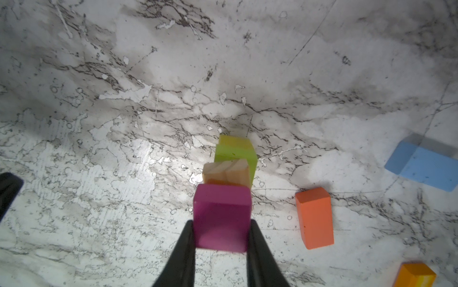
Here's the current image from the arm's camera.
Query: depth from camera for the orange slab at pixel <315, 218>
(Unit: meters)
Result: 0.162 meters
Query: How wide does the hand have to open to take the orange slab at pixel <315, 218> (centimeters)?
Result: 3.3 centimeters
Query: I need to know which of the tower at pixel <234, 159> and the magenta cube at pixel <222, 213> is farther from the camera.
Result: The tower
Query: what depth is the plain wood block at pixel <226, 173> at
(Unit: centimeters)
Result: 9.6 centimeters
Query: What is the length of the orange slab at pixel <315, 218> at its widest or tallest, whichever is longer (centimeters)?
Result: 6.3 centimeters
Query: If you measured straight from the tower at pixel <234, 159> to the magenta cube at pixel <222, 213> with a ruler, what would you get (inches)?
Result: 1.5 inches
